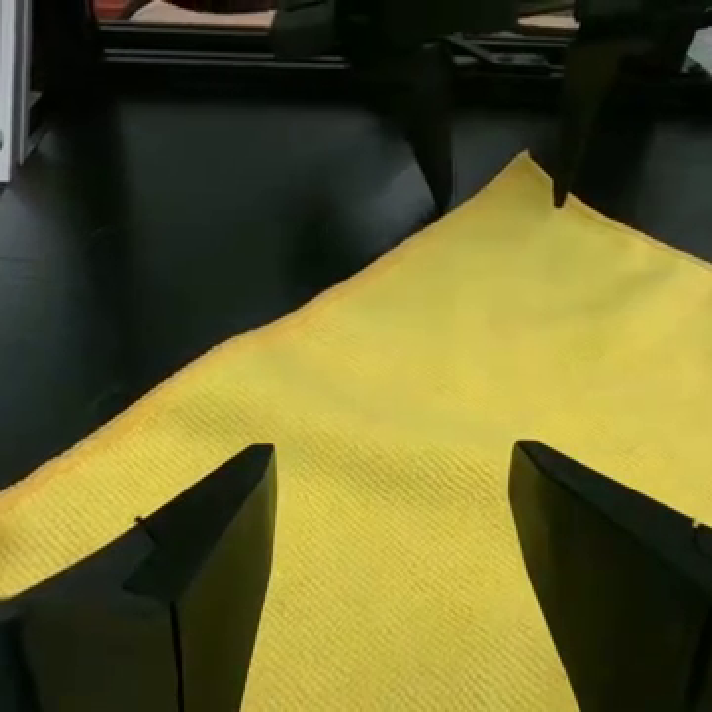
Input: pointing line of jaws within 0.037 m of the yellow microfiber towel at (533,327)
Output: Nope
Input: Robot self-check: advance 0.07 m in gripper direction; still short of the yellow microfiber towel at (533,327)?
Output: Yep
